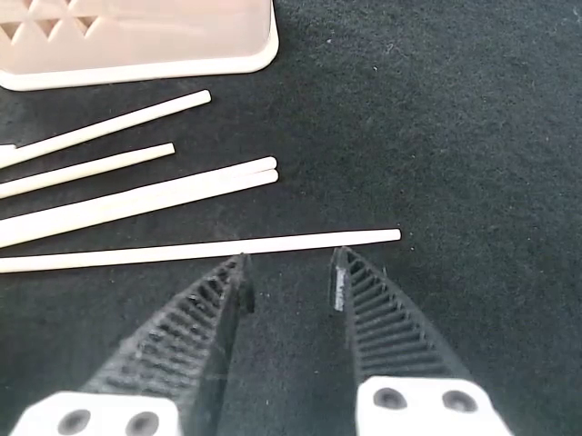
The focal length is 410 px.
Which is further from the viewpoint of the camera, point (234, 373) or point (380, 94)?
point (380, 94)

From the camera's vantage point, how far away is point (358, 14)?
23.0 centimetres

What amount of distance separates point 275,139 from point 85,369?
12.7 cm

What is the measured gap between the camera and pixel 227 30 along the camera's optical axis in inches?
7.62

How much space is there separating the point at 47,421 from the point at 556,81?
0.256 meters

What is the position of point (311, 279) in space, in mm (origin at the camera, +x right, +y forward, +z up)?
(11, 175, -29)

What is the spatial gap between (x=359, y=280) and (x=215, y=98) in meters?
0.126

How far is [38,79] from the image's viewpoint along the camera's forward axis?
0.668 feet

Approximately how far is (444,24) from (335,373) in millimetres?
192

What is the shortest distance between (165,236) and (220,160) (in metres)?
0.044

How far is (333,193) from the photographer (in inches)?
7.51

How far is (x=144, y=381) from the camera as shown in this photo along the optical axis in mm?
80

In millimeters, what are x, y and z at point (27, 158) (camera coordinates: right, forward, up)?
(-119, 191, 25)

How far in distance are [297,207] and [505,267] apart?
94 mm

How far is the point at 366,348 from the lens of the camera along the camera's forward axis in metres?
0.102

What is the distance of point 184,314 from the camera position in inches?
3.88

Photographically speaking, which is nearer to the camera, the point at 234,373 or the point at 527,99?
the point at 234,373

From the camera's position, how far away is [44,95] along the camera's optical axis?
8.04 inches

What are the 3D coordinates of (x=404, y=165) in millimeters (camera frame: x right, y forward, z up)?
(56, 197, 22)

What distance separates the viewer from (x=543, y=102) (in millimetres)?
211
